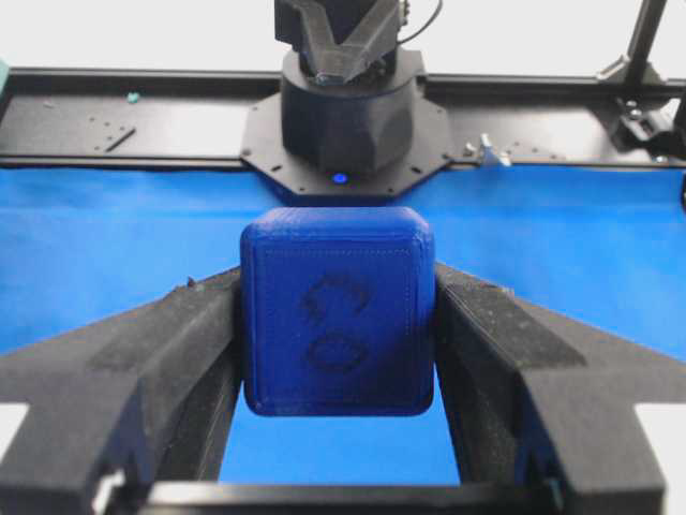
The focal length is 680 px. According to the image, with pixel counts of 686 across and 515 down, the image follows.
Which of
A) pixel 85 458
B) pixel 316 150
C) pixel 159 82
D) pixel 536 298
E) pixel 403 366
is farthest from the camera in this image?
pixel 159 82

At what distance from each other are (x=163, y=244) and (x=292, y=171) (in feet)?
0.427

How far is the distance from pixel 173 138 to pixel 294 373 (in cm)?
58.5

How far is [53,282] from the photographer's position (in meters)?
0.544

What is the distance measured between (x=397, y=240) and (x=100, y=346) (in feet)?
0.219

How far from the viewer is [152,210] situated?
23.81 inches

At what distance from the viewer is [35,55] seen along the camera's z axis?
2.693ft

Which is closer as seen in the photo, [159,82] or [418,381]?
[418,381]

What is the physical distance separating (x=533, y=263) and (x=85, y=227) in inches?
15.04

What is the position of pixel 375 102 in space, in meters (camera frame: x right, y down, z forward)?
(0.037, -0.126, 0.573)

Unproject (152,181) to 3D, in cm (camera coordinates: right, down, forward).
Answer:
(-16.4, -6.5, 62.6)

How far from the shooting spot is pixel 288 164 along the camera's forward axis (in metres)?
0.618

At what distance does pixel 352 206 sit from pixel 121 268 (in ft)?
0.664

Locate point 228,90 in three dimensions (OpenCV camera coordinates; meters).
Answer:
(-0.114, -0.180, 0.759)

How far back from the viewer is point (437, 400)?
471mm

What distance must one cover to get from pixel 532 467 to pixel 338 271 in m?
0.067

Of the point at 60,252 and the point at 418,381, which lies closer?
the point at 418,381

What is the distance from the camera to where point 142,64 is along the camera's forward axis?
79.9cm

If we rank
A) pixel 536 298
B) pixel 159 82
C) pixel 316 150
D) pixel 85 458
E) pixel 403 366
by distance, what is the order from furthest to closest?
pixel 159 82
pixel 316 150
pixel 536 298
pixel 403 366
pixel 85 458

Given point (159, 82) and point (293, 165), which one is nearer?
point (293, 165)

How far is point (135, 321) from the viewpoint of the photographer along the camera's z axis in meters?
0.115

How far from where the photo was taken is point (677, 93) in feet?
2.463

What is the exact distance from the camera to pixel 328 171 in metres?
0.611
